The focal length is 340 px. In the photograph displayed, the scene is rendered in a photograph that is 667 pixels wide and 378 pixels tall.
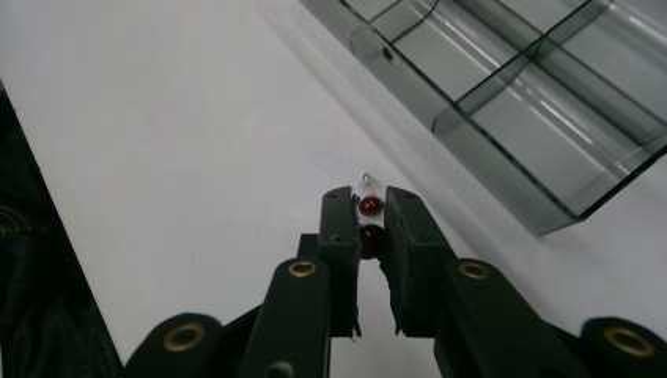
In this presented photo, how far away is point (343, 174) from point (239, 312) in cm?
8.1

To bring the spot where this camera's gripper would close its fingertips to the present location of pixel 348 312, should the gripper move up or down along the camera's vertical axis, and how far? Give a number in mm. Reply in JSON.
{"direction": "down", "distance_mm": 20}

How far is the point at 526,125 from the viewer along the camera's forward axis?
0.158m

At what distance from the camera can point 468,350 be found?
60 millimetres

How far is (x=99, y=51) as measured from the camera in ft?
0.739

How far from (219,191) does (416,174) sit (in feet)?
0.328

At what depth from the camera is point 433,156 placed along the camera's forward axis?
6.39 inches

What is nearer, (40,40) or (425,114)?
(425,114)

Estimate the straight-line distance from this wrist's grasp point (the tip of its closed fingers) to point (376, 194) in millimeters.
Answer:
51

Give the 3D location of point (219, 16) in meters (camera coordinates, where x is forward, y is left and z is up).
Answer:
(0.215, 0.071, 0.110)

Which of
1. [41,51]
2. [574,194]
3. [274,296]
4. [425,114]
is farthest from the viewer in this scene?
[41,51]

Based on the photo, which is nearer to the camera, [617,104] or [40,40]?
[617,104]

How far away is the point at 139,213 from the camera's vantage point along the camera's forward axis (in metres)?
0.182

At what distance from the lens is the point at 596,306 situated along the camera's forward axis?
132mm

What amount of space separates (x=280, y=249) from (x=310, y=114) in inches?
2.85

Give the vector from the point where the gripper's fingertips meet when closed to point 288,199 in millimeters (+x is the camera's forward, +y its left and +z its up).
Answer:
(57, 31, 4)

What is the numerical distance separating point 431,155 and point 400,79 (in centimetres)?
4.5

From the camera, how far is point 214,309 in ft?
0.523

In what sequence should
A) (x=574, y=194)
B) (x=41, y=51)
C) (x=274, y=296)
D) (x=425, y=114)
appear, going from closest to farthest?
(x=274, y=296) → (x=574, y=194) → (x=425, y=114) → (x=41, y=51)

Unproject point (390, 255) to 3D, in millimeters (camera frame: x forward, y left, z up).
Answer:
(91, -16, -18)

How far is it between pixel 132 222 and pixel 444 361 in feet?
0.562

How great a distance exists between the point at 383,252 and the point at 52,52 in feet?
0.890

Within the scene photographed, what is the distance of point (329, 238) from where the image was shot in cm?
7.8

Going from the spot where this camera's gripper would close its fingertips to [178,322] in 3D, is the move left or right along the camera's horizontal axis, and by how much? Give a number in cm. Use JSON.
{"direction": "left", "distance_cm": 3.6}

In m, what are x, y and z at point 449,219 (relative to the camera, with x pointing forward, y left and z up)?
(0.153, -0.052, -0.013)

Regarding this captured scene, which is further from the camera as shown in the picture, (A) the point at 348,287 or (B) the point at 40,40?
(B) the point at 40,40

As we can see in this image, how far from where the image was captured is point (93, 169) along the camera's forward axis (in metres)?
0.197
